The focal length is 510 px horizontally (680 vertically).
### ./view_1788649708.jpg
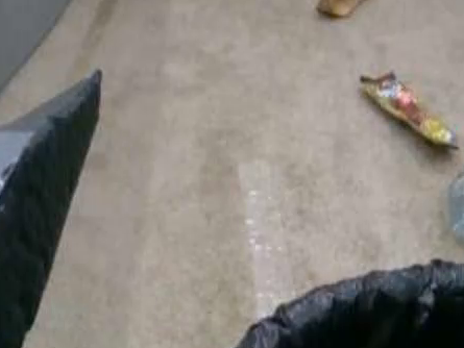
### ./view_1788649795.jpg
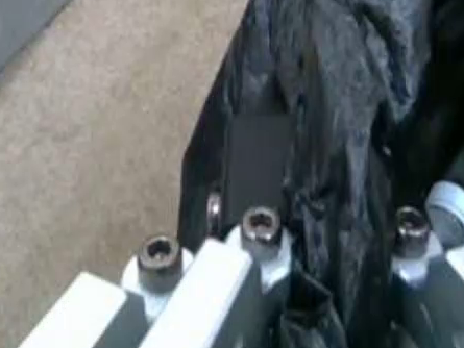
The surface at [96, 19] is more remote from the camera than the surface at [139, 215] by 9.5 centimetres.
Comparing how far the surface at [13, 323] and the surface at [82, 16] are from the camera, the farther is the surface at [82, 16].
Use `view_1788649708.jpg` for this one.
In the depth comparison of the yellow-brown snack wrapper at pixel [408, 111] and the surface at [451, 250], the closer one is the surface at [451, 250].
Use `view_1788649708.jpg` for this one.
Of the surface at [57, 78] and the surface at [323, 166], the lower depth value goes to the surface at [323, 166].
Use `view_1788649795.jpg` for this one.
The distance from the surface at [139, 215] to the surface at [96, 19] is 20.4 centimetres.
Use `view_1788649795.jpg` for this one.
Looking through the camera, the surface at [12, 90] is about 55.0 centimetres away.
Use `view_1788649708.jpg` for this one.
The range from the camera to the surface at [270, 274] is 63.2 centimetres.
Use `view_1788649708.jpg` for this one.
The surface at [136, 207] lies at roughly 73.3 centimetres from the camera.
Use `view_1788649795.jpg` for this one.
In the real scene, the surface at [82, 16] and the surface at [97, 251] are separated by 22.9 centimetres, point to point.
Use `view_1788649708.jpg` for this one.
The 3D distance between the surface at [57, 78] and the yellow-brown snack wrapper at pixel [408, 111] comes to 66.9 centimetres.
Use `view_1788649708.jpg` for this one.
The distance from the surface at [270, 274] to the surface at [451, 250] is 22.5 centimetres.
